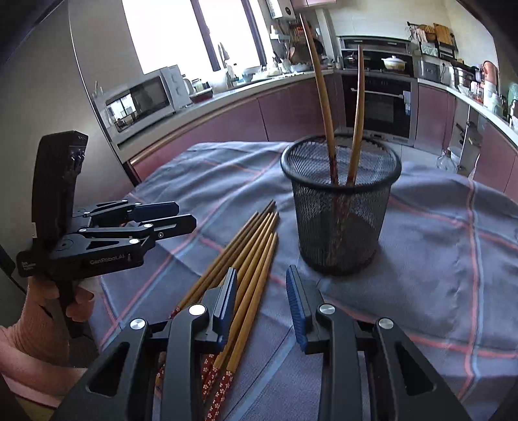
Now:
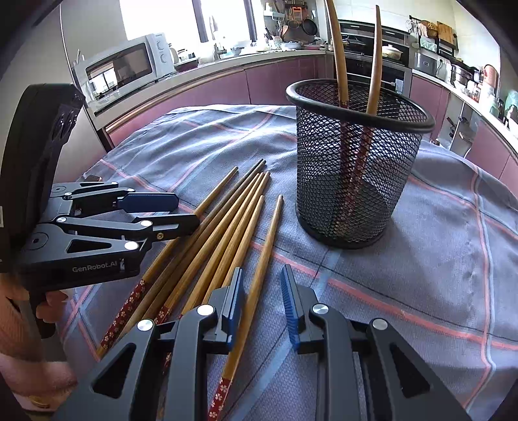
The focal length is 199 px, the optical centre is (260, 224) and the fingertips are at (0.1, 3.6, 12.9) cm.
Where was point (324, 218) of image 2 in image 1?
[318, 251]
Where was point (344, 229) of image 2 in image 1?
[333, 260]
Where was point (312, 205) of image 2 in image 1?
[309, 241]
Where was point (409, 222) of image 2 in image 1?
[396, 248]
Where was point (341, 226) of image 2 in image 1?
[330, 258]
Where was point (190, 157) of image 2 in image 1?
[212, 197]
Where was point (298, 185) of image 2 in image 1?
[298, 225]
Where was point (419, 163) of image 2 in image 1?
[411, 190]
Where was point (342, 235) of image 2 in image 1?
[333, 265]
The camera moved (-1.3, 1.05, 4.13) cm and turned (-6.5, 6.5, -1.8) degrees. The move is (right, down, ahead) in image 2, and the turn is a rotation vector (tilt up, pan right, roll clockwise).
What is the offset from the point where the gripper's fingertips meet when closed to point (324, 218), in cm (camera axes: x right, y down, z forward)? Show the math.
Same point in image 1: (318, 251)
Lens distortion: small
Corrected for the turn = (318, 251) rotated by (6.5, -6.5, 1.8) degrees = (293, 229)
Shift in x = 293 - 324 = -31 px
Pixels from centre = 293 - 260 = 33 px
Depth = (focal length * move right - pixels from centre * move ahead) / shift = (199 * (-1.3) - 33 * 4.13) / (-31) = (-258.7 - 136.29) / (-31) = -394.99 / (-31) = 12.7 cm
Right of the camera = (x - centre x) * depth / focal length = (324 - 260) * 12.7 / 199 = 4.1 cm
Down from the camera = (y - centre y) * depth / focal length = (218 - 224) * 12.7 / 199 = -0.4 cm
From the fingertips = (right, down, depth) - fingertips = (4.1, -0.4, 12.7) - (0.1, 3.6, 12.9) = (4.0, -4.0, -0.2) cm
If I closed now, would that point be between the fingertips? no
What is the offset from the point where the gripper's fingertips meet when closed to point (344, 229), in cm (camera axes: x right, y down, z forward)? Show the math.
Same point in image 1: (333, 260)
Lens distortion: small
Corrected for the turn = (333, 260) rotated by (6.5, -6.5, 1.8) degrees = (307, 238)
Shift in x = 307 - 344 = -37 px
Pixels from centre = 307 - 260 = 47 px
Depth = (focal length * move right - pixels from centre * move ahead) / shift = (199 * (-1.3) - 47 * 4.13) / (-37) = (-258.7 - 194.11) / (-37) = -452.81 / (-37) = 12.2 cm
Right of the camera ≈ 5.5 cm
Down from the camera ≈ 0.3 cm
From the fingertips = (right, down, depth) - fingertips = (5.5, 0.3, 12.2) - (0.1, 3.6, 12.9) = (5.4, -3.3, -0.7) cm
If I closed now, would that point be between the fingertips? no
